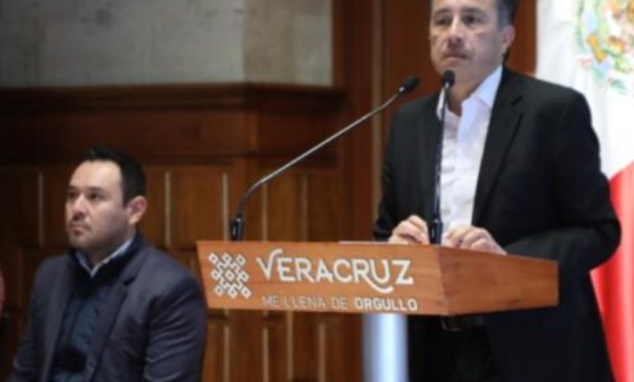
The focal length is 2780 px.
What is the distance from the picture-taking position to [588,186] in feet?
17.7

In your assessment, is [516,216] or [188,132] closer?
[516,216]

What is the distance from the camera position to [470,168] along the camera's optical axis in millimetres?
5446

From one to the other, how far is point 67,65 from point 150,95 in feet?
1.78

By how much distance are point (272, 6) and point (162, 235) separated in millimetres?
906

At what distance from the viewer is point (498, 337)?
17.0ft

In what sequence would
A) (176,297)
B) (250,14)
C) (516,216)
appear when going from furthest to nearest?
(250,14), (176,297), (516,216)

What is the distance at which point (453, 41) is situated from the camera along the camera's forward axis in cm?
531

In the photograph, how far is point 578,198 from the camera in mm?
5384

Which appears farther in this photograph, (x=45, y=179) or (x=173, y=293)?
(x=45, y=179)

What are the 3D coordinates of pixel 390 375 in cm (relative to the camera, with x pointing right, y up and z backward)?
(13, -32, -484)

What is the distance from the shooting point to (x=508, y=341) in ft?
17.0

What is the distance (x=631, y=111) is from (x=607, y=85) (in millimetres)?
115

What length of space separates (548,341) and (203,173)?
4.56 m

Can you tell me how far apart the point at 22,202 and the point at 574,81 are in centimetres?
296

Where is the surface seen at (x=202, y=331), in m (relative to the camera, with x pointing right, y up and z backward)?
(-0.28, -0.35, -6.91)

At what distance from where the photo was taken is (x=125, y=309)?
6867 millimetres

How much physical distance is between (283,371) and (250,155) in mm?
787

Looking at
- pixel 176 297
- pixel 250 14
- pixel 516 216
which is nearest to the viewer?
pixel 516 216

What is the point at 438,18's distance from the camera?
5.37 metres

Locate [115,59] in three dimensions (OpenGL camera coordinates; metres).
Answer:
(-0.73, 0.48, -10.12)

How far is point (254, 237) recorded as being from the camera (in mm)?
9668

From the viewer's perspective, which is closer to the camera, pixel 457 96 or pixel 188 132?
pixel 457 96
